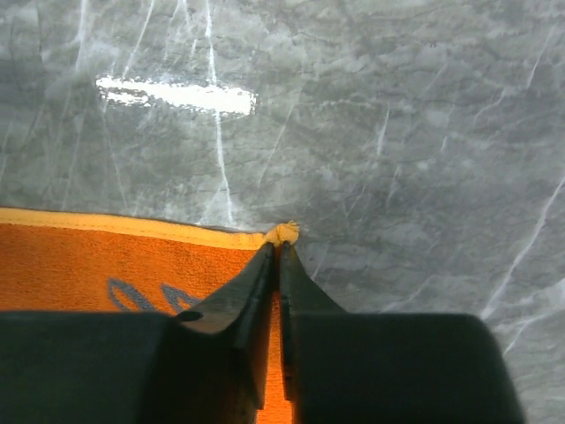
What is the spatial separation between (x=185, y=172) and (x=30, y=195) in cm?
7.1

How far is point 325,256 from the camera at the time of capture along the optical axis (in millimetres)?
151

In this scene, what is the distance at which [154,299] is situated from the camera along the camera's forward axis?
15.8cm

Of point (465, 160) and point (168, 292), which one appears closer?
point (465, 160)

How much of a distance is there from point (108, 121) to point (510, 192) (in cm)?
16.6

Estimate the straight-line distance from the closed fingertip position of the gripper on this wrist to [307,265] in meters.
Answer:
0.015

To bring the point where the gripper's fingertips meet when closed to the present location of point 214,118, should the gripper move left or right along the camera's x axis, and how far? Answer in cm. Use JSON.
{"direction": "left", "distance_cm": 2.4}

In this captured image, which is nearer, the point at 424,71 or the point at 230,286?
the point at 230,286

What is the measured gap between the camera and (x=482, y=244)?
0.480ft

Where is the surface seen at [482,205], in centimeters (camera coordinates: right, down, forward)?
(7.9, -0.2, 14.2)

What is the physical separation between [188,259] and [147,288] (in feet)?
0.080

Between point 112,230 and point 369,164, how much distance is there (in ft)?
0.372

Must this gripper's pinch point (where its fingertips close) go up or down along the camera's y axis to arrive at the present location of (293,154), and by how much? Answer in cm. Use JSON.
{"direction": "up", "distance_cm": 4.1}

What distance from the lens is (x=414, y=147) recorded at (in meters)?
0.137

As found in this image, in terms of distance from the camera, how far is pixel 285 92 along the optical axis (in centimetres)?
13.3

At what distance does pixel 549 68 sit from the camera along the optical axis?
12.7 centimetres

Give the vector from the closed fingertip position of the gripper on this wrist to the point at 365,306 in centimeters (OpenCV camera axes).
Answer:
(4.0, 2.5, 0.8)

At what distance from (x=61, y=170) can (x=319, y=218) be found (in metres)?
0.111

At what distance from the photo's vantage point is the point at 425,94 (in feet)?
0.430

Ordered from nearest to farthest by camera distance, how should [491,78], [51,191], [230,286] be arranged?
[230,286]
[491,78]
[51,191]

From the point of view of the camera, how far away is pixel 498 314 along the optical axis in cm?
15.5

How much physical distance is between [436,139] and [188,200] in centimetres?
10.4

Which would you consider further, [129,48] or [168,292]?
[168,292]

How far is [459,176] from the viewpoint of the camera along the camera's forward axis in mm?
139

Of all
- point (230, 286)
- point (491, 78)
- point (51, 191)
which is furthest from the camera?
point (51, 191)

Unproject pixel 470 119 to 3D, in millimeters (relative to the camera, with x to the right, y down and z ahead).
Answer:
(70, -35, 133)

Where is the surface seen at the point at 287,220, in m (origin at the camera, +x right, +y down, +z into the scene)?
(-0.001, 0.004, 0.148)
